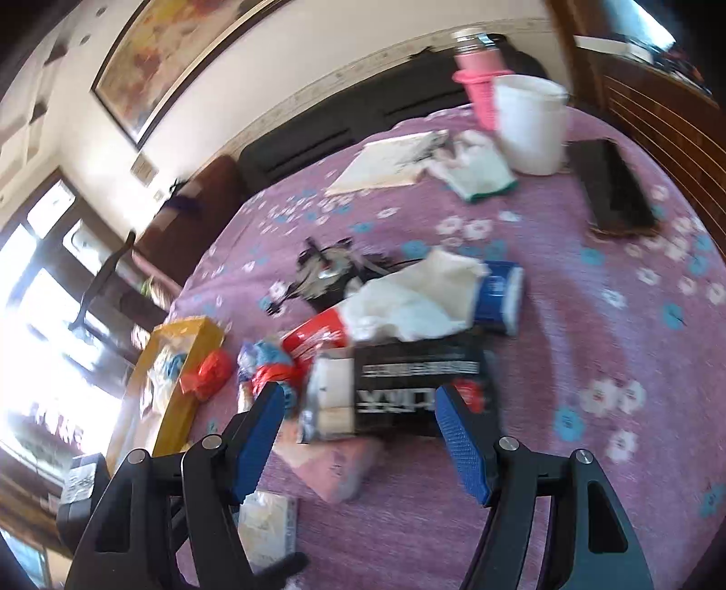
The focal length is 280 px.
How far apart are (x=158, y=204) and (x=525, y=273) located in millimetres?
3011

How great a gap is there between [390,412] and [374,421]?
1.1 cm

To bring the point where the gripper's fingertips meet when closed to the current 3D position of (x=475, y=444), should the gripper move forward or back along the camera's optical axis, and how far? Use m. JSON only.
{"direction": "back", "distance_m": 0.057}

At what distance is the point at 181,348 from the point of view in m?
0.405

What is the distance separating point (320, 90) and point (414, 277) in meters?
1.689

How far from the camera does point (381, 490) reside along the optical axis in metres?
0.157

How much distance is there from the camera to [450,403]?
0.096 m

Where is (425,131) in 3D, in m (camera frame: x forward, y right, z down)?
(0.436, 0.127, -0.344)

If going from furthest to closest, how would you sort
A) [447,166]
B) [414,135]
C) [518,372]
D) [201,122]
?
[201,122] > [414,135] > [447,166] > [518,372]

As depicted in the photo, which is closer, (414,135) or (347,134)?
(414,135)

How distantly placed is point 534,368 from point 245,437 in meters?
0.169

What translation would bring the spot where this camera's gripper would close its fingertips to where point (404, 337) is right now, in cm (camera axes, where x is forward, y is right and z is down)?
(2.0, 2.4, -2.3)

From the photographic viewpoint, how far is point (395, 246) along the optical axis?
0.291 metres

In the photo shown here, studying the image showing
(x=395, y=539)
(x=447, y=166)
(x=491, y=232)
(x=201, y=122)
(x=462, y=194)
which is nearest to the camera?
(x=395, y=539)

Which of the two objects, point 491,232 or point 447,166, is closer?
point 491,232

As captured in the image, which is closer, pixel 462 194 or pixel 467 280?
pixel 467 280

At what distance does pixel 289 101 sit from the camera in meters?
1.331

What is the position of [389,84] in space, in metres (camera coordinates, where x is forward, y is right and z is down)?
(1.045, 0.158, -1.149)

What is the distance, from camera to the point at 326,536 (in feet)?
0.490

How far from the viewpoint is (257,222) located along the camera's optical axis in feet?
1.944

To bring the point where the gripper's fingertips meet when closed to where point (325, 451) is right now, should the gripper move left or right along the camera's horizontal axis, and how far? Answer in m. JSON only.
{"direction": "left", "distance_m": 0.023}

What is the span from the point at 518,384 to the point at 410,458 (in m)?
0.085

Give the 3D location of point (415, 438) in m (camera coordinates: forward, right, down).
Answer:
(0.169, 0.038, 0.083)

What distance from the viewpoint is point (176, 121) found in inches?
55.32

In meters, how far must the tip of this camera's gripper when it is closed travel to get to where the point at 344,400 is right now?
0.034

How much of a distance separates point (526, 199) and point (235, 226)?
0.664 m

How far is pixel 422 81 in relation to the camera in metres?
0.986
